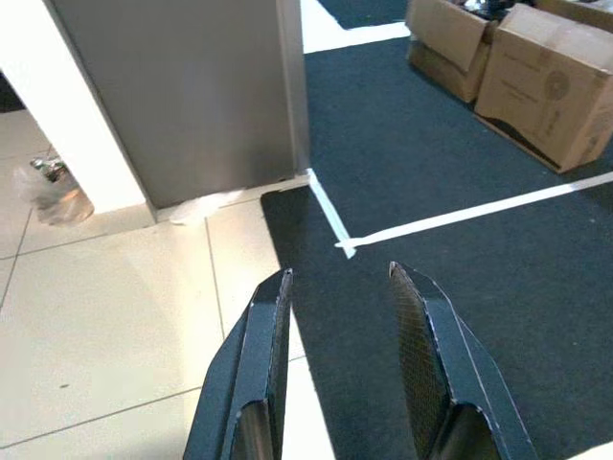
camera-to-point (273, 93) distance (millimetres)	1015
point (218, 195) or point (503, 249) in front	point (503, 249)
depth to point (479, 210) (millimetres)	1117
